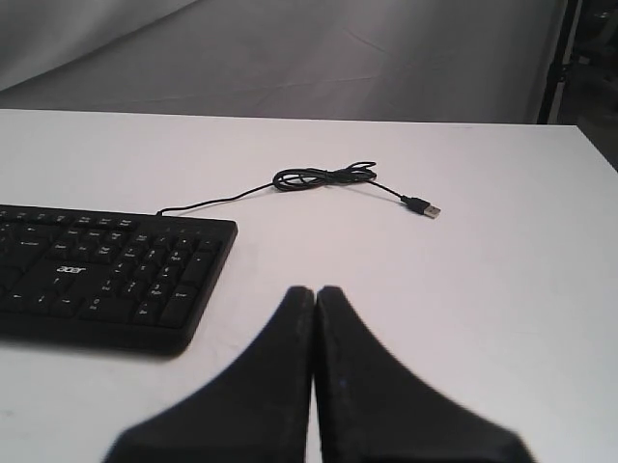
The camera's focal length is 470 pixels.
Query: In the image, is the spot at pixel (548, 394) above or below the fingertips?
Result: In the image, the spot at pixel (548, 394) is below the fingertips.
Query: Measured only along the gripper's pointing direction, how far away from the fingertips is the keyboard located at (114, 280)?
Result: 0.222 metres more.
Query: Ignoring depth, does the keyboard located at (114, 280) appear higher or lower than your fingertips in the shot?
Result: In the shot, the keyboard located at (114, 280) appears higher than the fingertips.
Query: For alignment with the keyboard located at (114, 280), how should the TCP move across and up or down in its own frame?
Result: It's 0.146 metres to the left and 0.101 metres down.
